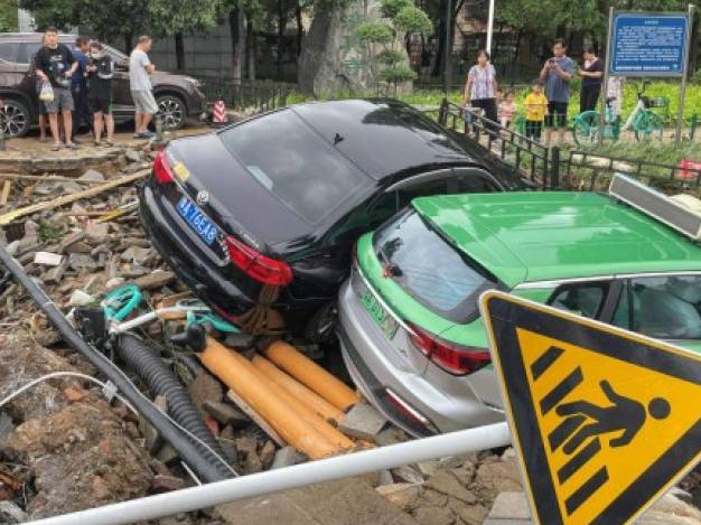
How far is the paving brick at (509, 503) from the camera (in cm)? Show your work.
Edges: (487, 514), (531, 514)
Actual size ~ 18.8 cm
Apparent size = 531 - 487 = 44 px
Focal length ~ 810 px
Distance from the camera = focal length * actual size / apparent size = 810 * 18.8 / 44 = 346.1 cm
